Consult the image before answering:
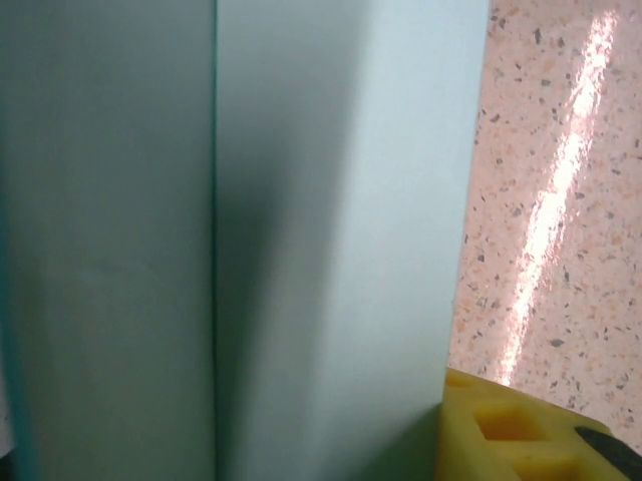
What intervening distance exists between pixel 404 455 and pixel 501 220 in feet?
0.398

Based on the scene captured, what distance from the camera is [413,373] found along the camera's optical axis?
0.062m

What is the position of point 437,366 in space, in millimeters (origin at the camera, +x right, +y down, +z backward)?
(19, 20, -62)

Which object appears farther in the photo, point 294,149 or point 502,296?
point 502,296

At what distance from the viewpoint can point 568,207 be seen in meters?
0.156

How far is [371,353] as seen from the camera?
2.37 inches

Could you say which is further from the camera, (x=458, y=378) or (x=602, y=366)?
(x=602, y=366)

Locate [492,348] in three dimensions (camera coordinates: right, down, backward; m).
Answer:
(0.073, 0.046, -0.167)

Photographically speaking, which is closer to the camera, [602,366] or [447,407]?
[447,407]

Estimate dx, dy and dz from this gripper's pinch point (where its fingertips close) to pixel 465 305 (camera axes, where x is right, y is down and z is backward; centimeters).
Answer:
(6.0, -0.7, -7.2)

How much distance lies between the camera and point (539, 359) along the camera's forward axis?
165 mm

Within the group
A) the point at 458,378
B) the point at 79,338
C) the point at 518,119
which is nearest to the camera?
the point at 79,338

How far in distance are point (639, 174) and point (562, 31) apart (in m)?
0.063

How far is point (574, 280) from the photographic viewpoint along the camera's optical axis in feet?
0.523

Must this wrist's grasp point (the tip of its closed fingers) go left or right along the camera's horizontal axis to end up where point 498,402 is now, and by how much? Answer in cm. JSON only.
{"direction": "right", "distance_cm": 3.1}

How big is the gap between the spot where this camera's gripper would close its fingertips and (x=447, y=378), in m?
0.029

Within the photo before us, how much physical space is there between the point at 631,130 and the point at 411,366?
151 millimetres

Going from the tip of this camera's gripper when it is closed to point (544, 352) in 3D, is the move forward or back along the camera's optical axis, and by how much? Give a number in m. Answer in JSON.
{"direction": "forward", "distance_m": 0.071}

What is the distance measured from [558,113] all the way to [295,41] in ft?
0.463

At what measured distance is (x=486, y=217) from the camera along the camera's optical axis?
16.0 centimetres

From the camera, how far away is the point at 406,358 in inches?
2.40

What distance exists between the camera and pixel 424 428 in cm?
6.3

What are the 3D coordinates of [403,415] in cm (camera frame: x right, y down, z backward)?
(1.3, 2.8, -6.2)

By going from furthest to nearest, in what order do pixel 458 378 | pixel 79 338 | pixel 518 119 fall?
pixel 518 119 > pixel 458 378 > pixel 79 338

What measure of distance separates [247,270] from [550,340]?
157mm

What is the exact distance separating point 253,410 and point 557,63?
16.5 cm

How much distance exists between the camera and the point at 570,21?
0.483ft
